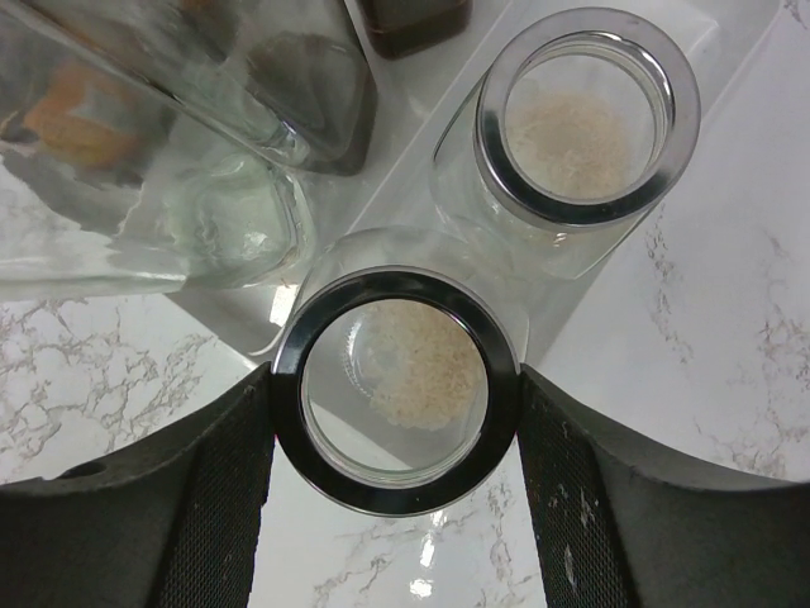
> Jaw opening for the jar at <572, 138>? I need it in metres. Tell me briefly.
In reality, the jar at <572, 138> is 0.067 meters wide.
